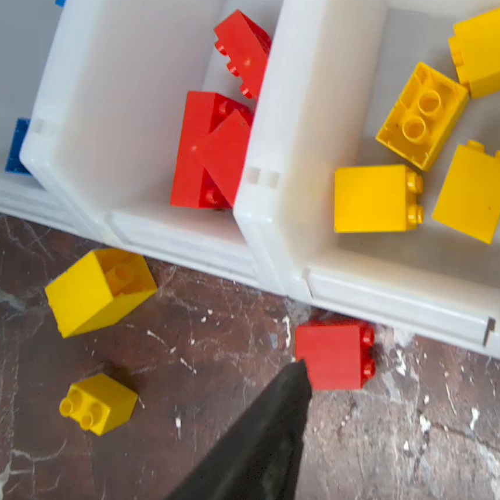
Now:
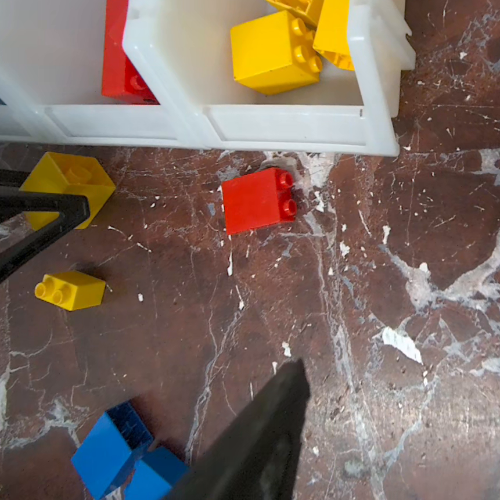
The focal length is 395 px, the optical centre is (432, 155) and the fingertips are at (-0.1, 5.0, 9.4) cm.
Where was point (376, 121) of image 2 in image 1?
out of view
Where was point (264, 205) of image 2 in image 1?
[344, 366]
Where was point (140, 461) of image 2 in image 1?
out of view
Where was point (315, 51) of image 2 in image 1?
[426, 212]
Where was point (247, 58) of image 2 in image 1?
[352, 209]
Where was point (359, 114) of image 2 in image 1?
[490, 323]
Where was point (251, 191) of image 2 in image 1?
[330, 346]
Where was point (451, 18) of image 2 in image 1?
out of view
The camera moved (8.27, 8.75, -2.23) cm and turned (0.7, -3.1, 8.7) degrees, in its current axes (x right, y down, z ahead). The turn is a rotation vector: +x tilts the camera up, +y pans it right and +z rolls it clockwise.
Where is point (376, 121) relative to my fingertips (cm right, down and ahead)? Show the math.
Same point in image 1: out of view, so can't triangulate
Depth by eye ~ 19.5 cm
Right of the camera = (x - centre x) * depth / focal length = (376 - 432) * 19.5 / 395 = -2.8 cm
Down from the camera = (y - centre y) * depth / focal length = (121 - 155) * 19.5 / 395 = -1.7 cm
From the fingertips = (right, down, depth) - fingertips = (-2.8, -1.7, 19.5) - (-0.1, 5.0, 9.4) = (-2.7, -6.7, 10.1) cm
Would the fingertips close on that exact spot? no
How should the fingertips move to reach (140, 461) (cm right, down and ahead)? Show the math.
Same point in image 1: out of view, so can't triangulate
Depth by eye ~ 23.9 cm
Right of the camera ~ -17.7 cm
Down from the camera ~ 17.5 cm
From the fingertips = (right, down, depth) - fingertips = (-17.7, 17.5, 23.9) - (-0.1, 5.0, 9.4) = (-17.6, 12.5, 14.5) cm
Would the fingertips close on that exact spot? no
